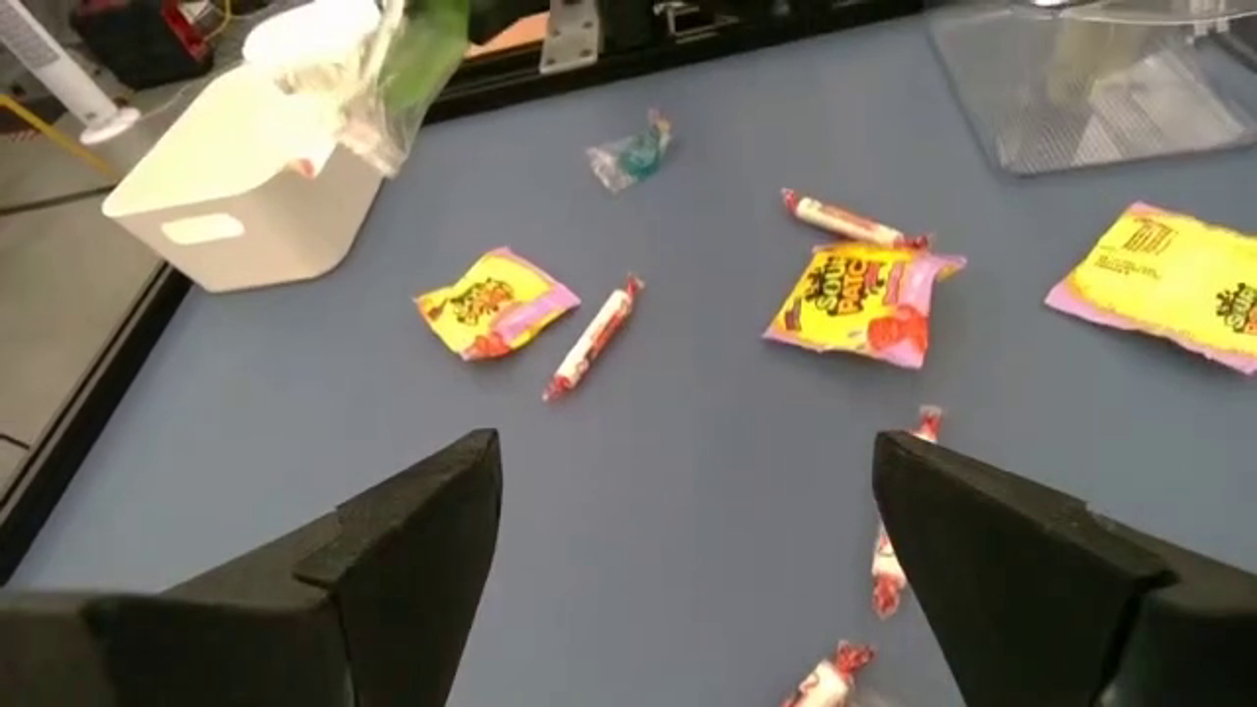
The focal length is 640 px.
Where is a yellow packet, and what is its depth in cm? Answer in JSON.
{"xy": [486, 313], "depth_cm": 37.2}
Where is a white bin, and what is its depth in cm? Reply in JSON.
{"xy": [250, 224], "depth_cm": 41.1}
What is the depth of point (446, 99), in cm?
54.4
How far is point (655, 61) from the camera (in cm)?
51.5
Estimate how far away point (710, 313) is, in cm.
34.4
